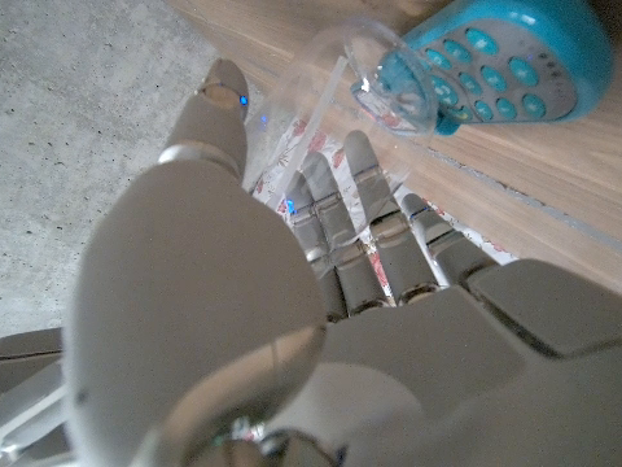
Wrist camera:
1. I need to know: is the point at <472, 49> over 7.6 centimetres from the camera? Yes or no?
Yes.
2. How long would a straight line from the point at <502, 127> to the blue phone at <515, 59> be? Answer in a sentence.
My estimate is 9.4 centimetres.
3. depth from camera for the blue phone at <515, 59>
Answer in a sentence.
I'd estimate 9.1 centimetres.
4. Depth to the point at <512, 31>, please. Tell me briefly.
About 8.4 centimetres from the camera.
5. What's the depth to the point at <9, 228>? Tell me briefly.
Maybe 66.7 centimetres.
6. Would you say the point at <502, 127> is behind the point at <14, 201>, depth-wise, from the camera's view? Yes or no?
No.
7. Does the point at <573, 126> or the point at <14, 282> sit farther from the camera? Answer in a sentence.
The point at <14, 282> lies farther out.
